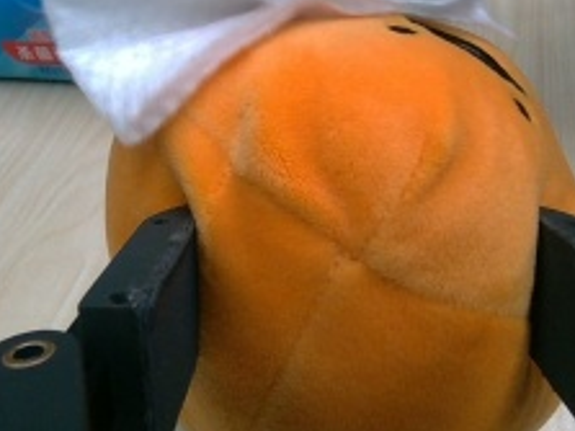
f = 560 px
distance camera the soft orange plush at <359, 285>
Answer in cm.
7.7 centimeters
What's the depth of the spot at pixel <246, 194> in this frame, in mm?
81 millimeters
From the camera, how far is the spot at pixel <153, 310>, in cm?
6.8 centimeters
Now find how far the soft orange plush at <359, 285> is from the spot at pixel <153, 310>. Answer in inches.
1.1 inches
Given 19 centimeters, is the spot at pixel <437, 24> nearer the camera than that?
Yes
